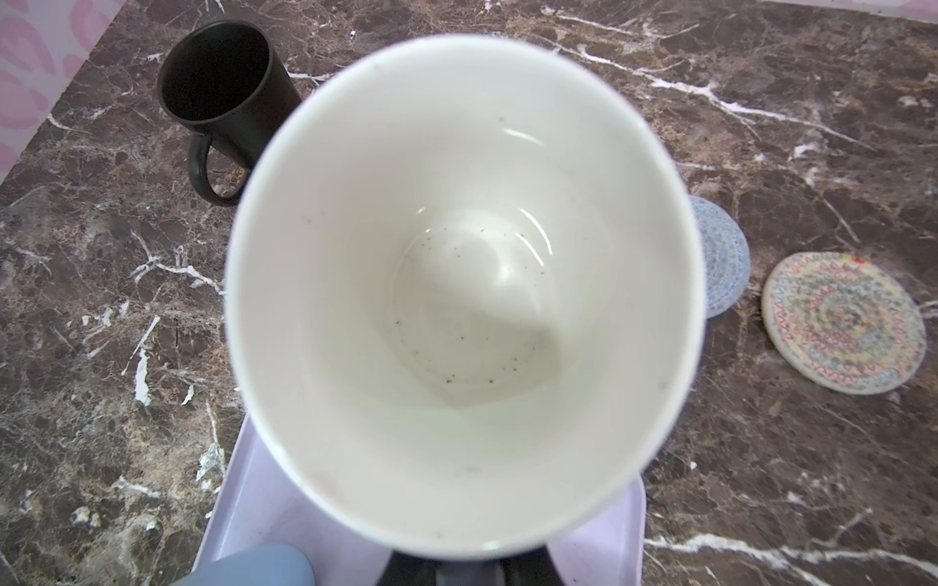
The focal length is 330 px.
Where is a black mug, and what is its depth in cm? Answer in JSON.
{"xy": [226, 90], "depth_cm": 28.4}
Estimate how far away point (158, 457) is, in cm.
27.9
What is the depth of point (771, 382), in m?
0.251
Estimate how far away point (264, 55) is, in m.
0.261
